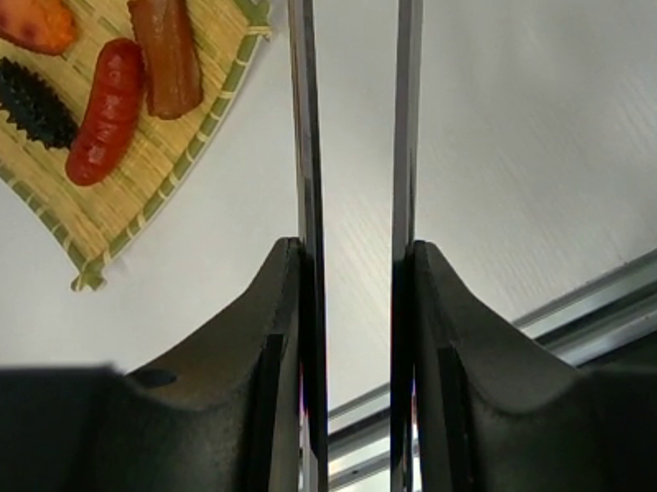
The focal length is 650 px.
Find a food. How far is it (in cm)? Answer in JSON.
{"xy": [163, 37], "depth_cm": 35.8}
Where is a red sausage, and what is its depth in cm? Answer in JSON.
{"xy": [109, 125], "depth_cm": 37.4}
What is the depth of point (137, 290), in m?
0.423
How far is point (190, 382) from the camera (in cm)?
7.1
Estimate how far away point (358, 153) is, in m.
0.361
